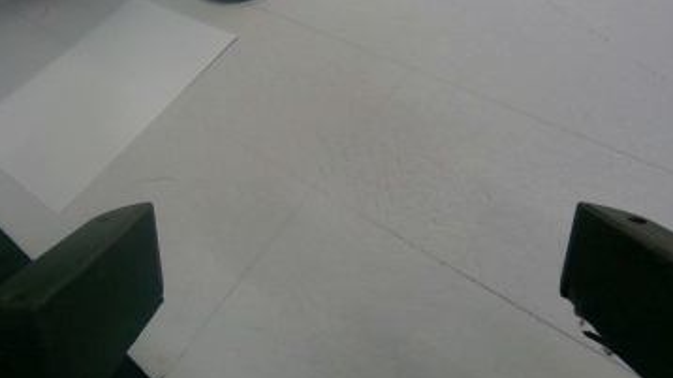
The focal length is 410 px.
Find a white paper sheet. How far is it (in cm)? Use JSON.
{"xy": [64, 125], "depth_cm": 24.3}
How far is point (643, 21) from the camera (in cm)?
22.5
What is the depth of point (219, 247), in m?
0.191
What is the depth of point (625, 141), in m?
0.190
